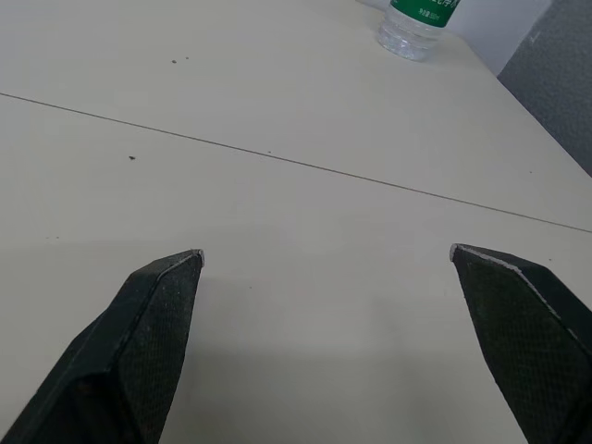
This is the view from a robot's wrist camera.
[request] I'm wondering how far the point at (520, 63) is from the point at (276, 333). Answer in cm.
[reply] 71.6
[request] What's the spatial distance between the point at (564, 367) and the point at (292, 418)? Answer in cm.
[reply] 7.6
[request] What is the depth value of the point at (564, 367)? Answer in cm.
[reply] 6.2
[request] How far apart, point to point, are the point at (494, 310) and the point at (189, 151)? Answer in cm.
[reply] 16.0
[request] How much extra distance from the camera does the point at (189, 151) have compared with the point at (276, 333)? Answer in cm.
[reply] 6.2
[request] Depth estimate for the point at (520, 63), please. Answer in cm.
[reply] 62.9
